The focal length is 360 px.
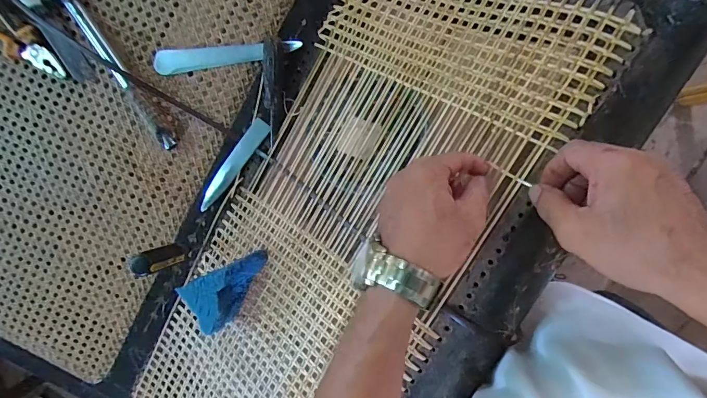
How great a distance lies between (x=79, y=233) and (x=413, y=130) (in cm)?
46.3

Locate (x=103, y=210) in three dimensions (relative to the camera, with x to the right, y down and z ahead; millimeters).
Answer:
(-334, 15, 486)

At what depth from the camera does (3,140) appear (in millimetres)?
472

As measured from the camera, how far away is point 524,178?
1.078 feet

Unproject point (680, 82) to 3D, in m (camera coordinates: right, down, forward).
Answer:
(0.289, -0.103, 0.321)

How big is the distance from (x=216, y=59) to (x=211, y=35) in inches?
1.12

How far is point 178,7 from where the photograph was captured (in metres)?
0.445

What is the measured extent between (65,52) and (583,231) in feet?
1.903

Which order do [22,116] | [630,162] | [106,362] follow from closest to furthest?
[630,162] < [22,116] < [106,362]

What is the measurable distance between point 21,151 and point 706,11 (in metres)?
0.752

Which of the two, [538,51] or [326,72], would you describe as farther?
[326,72]

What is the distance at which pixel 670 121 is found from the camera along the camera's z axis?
3.630 feet

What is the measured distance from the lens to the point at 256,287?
452mm

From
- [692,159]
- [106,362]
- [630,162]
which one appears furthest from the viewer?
[692,159]

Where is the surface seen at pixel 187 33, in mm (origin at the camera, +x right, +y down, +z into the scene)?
(-206, -205, 450)

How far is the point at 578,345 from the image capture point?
297mm

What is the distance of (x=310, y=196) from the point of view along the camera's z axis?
0.432 m

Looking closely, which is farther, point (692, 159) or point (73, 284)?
point (692, 159)

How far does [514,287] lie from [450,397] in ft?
0.420

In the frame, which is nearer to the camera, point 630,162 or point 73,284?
point 630,162

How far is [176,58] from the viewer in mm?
455

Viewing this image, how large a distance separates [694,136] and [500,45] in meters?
1.166

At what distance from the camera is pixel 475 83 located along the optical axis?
36.1 centimetres
